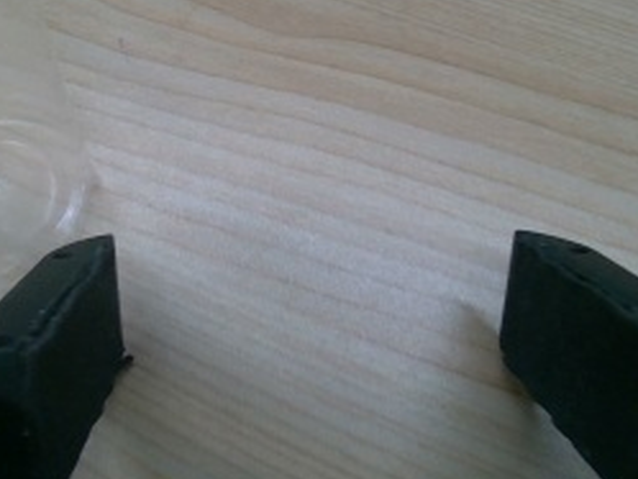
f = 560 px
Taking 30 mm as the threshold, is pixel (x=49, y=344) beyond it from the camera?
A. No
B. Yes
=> B. Yes
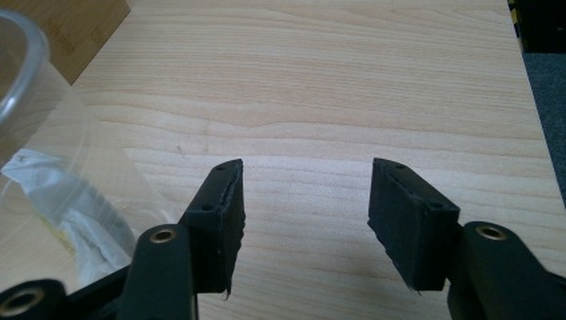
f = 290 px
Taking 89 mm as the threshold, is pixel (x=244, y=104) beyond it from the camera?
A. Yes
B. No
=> A. Yes
